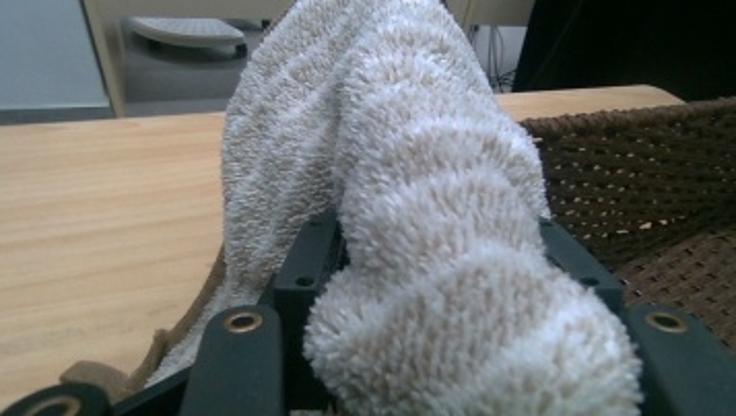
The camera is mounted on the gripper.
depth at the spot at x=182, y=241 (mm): 283
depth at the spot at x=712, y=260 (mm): 320
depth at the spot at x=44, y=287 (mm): 244
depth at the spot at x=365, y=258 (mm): 73
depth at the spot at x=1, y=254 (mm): 256
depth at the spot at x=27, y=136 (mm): 342
